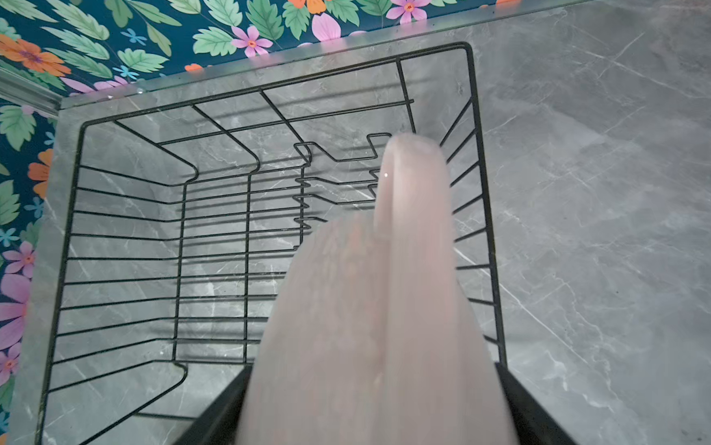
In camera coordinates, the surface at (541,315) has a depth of 11.0 inches.
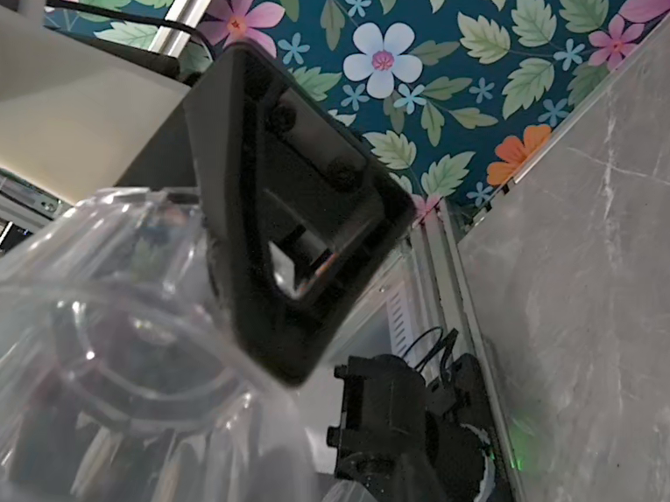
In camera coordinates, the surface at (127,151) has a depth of 7.1 inches.
